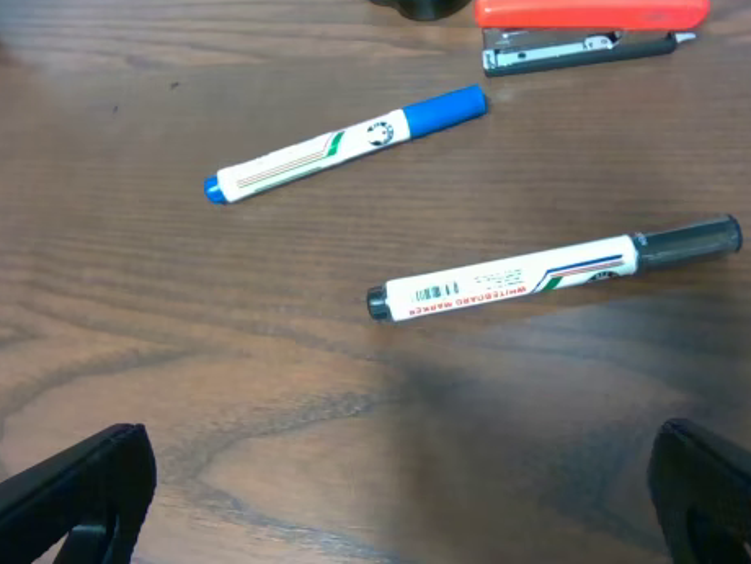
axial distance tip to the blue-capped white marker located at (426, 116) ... 0.183 m
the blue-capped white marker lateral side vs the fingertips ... Right
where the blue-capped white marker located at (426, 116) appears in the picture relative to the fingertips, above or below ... Above
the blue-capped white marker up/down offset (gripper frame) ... 0.032 m up
